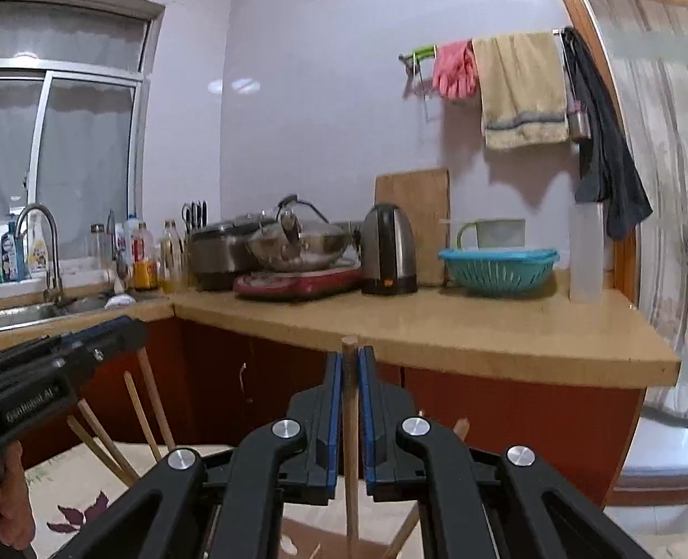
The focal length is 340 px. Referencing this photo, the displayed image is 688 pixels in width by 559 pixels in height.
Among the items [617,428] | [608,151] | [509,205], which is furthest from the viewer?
[509,205]

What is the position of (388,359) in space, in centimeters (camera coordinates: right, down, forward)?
(6.7, 12.1, 49.8)

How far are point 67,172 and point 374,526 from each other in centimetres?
181.4

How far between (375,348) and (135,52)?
2.028 m

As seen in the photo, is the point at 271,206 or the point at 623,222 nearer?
the point at 623,222

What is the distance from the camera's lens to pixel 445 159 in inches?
38.39

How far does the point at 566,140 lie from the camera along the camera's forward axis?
0.701 meters

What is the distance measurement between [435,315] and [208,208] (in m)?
1.403

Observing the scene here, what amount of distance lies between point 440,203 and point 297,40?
1.045 metres

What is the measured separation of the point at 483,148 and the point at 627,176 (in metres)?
0.443

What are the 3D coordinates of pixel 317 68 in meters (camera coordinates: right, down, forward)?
(-0.112, -0.877, 1.216)

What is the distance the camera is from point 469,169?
93.7 cm

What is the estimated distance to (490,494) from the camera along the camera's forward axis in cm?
6.4

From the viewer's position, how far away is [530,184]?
2.737ft

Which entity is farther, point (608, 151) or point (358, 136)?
point (358, 136)

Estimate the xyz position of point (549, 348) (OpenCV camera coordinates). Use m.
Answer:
(0.266, 0.090, 0.376)

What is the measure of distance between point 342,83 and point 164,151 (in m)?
0.905

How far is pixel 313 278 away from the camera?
833mm

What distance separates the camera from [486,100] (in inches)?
31.36

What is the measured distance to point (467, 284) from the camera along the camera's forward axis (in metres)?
0.756

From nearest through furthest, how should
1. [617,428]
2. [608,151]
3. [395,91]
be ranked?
[617,428] < [608,151] < [395,91]

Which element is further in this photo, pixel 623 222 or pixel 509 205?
pixel 509 205

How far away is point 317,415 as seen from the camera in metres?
0.089
